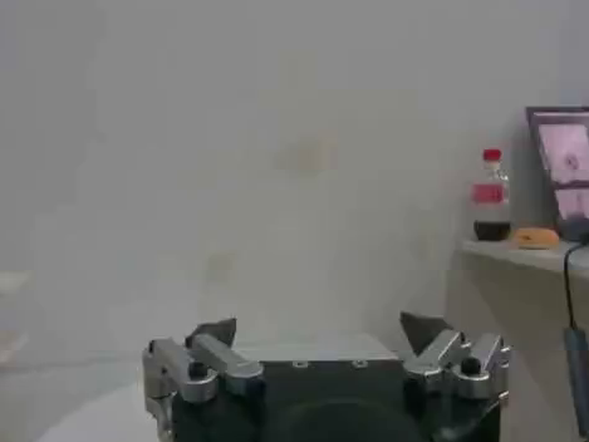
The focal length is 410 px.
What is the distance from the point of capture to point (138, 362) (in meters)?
0.66

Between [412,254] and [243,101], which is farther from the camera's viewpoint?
[412,254]

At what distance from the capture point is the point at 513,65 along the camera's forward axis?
0.81 m

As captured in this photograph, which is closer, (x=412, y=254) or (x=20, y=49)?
(x=20, y=49)

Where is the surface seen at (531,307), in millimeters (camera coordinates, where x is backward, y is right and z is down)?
(-838, 495, 179)

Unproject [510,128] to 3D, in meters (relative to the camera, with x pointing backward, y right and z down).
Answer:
(-0.816, 0.436, -0.186)

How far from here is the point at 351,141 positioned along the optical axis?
29.47 inches

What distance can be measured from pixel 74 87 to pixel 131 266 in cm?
29.7

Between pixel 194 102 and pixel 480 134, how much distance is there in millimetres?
548

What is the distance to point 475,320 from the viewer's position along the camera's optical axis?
0.82 meters

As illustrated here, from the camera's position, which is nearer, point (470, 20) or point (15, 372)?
point (15, 372)

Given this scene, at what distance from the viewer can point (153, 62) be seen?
2.186ft

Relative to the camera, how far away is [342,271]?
761 mm

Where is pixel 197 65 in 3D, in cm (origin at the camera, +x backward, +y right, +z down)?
(-68.2, -16.0, -25.7)

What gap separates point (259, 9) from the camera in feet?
2.29

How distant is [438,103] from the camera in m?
0.78

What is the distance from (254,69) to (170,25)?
0.15m

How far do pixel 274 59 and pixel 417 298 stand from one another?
0.52 meters

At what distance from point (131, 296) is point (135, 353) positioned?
0.10m

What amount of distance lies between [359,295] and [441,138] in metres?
0.34

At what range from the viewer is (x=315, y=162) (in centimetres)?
73.8
